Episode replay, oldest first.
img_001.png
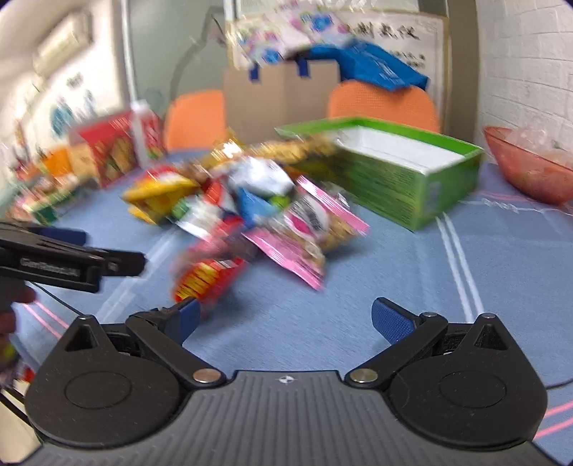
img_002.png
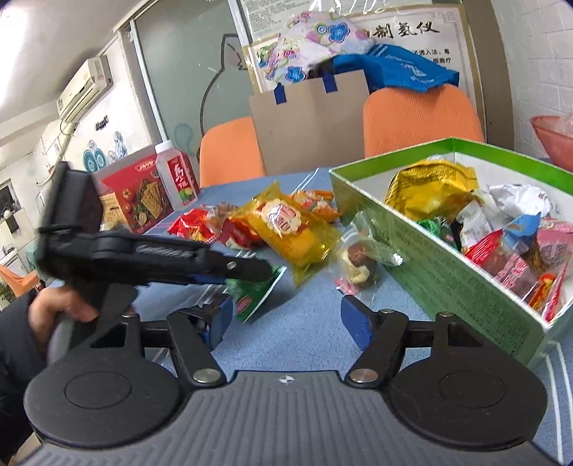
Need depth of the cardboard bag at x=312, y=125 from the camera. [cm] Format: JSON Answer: {"answer_cm": 82.5}
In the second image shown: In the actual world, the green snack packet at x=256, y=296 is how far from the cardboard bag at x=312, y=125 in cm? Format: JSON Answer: {"answer_cm": 74.7}
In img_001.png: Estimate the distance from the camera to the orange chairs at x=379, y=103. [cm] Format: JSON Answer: {"answer_cm": 68.3}
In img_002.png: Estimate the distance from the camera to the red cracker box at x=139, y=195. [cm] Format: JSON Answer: {"answer_cm": 49.5}
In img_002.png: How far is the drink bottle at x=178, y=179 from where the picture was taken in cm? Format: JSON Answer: {"answer_cm": 54.0}
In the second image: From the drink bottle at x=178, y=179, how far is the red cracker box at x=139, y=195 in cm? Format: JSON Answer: {"answer_cm": 9.1}
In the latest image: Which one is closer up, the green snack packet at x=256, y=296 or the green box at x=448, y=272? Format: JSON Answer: {"answer": "green box"}
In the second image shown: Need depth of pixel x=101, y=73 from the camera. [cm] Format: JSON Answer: {"answer_cm": 125.2}
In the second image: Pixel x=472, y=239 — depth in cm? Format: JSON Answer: {"answer_cm": 18.1}
